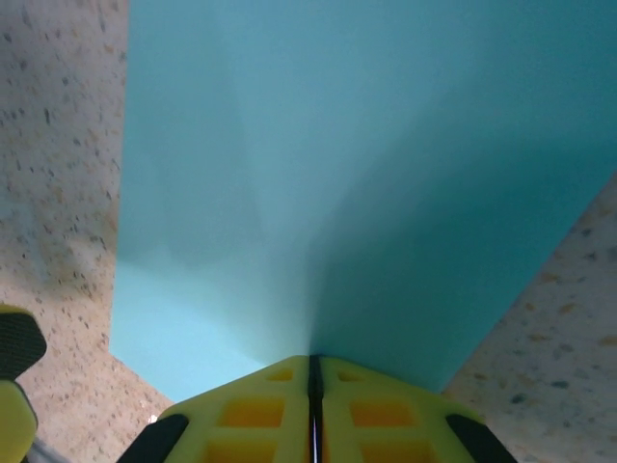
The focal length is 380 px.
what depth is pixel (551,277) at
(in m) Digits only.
0.062
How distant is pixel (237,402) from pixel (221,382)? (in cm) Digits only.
4.8
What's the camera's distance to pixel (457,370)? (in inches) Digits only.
3.0
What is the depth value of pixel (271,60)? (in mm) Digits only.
71
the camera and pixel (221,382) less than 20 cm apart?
yes
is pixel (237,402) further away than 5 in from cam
no
